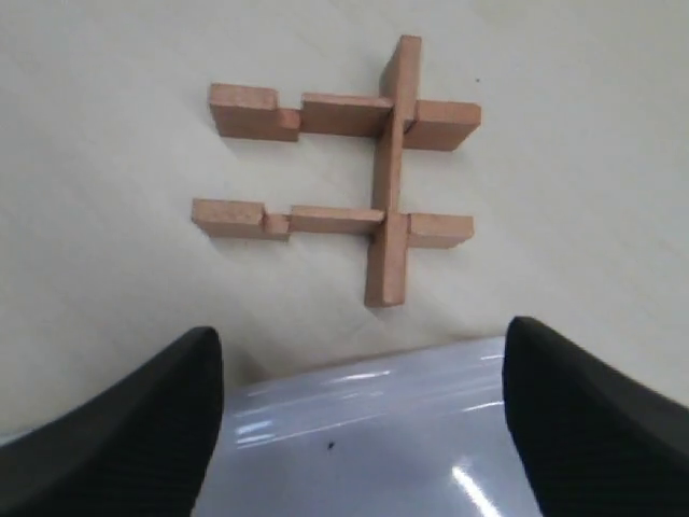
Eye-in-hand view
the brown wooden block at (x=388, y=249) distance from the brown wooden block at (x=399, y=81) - 4.6cm
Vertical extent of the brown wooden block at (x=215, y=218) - 2.7cm
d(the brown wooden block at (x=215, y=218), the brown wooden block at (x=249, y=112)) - 3.2cm
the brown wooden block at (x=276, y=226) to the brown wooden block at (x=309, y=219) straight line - 0.9cm
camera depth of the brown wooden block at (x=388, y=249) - 13.9cm
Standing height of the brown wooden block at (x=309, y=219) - 2.4cm
